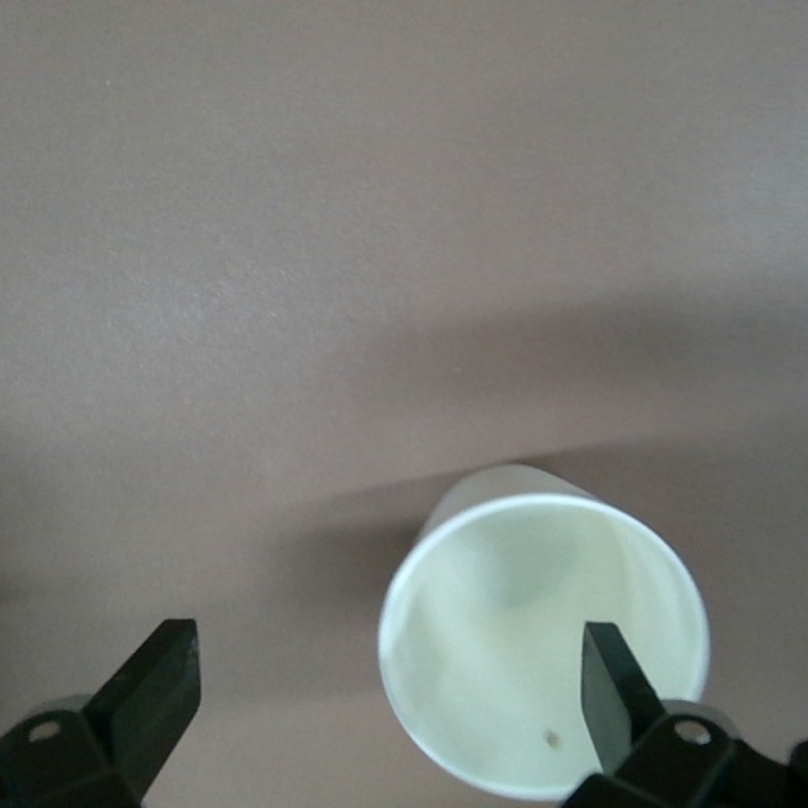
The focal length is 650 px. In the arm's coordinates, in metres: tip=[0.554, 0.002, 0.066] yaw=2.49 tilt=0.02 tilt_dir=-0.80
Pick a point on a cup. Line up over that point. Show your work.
Cup: at (520, 556)
Where the gripper would land: (390, 657)
Gap right in the image ≈ 0.041 m
Gap up in the image ≈ 0.004 m
Image right, in the arm's axes = (cos(yaw), sin(yaw)) = (cos(2.49), sin(2.49)) = (-0.795, 0.606)
Image up, in the arm's axes = (-sin(yaw), cos(yaw)) = (-0.606, -0.795)
Move = gap right × image right + gap up × image up = 0.041 × (-0.795, 0.606) + 0.004 × (-0.606, -0.795) = (-0.035, 0.022) m
Target = tip + move = (0.554, 0.002) + (-0.035, 0.022) = (0.519, 0.024) m
Distance to move = √((-0.035)² + 0.022²) = 0.041 m
Already lined up (within 0.02 m)? 0.041 ≥ 0.02, so no
